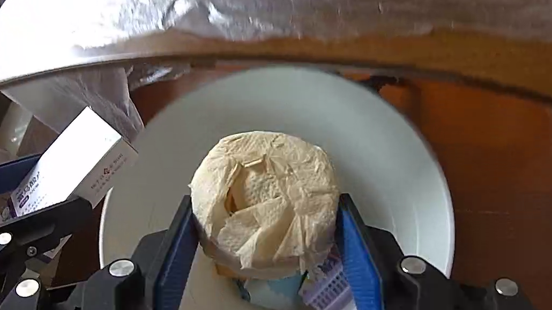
If objects in the photo were listed from top to bottom, which of the light blue packet @ (x=274, y=293) or the crumpled beige paper wad would come later?
the light blue packet

Moving straight at a fixed speed, which of the crumpled beige paper wad or the light blue packet @ (x=274, y=293) would take the camera more seconds to touch?
the light blue packet

With one ping from a sonar on the camera, would it pick up the echo off the light blue packet @ (x=274, y=293) before the one off the crumpled beige paper wad?
no

With image rows numbered from the top starting at zero, is the row number of the crumpled beige paper wad smaller than that of the light blue packet @ (x=274, y=293)?
yes

